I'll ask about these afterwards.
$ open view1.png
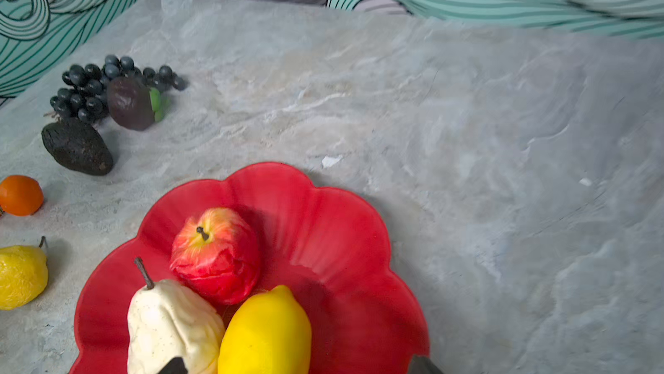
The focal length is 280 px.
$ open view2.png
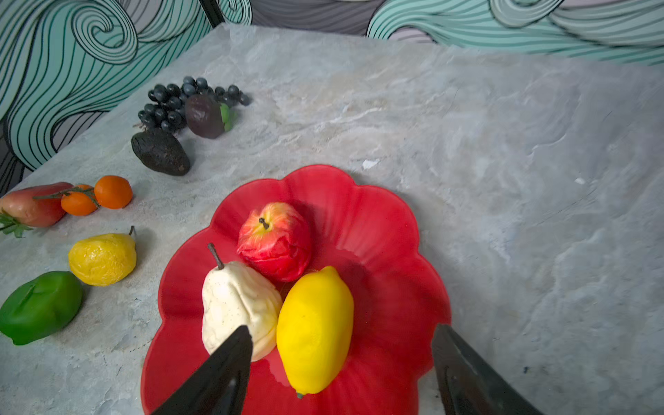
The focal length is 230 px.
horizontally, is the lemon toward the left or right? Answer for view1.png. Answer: left
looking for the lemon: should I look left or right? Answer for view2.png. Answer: left
